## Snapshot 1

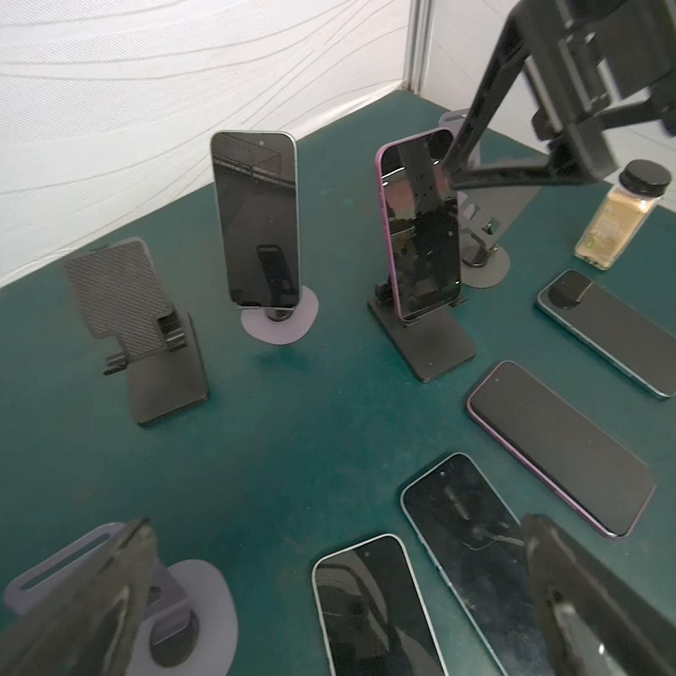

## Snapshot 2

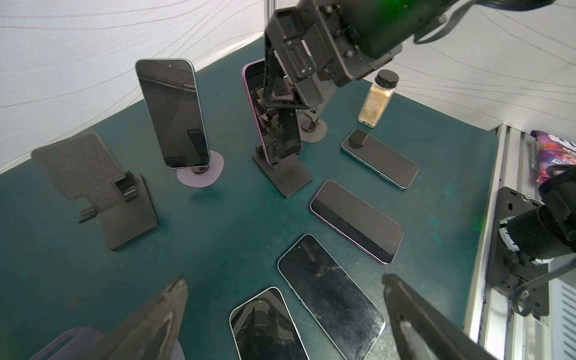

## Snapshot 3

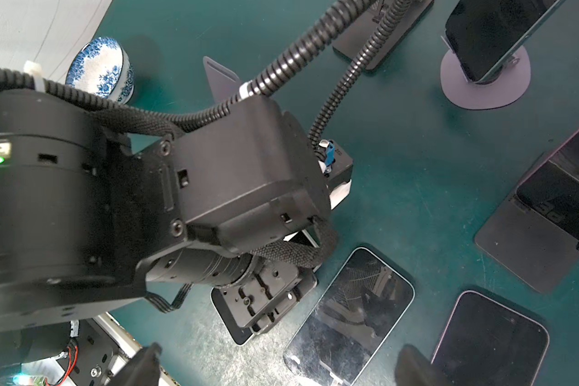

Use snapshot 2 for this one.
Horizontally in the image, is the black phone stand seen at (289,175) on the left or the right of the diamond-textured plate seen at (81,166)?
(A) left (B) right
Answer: B
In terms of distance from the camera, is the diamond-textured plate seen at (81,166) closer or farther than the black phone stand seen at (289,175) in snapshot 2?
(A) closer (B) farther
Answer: A
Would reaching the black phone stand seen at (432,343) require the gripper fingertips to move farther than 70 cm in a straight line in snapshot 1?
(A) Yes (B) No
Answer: B
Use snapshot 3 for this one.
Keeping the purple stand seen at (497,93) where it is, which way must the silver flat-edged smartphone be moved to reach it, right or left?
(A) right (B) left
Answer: A
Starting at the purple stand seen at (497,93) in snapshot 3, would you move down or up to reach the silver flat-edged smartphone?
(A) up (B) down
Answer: B
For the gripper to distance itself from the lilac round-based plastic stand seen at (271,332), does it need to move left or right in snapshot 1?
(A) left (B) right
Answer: B
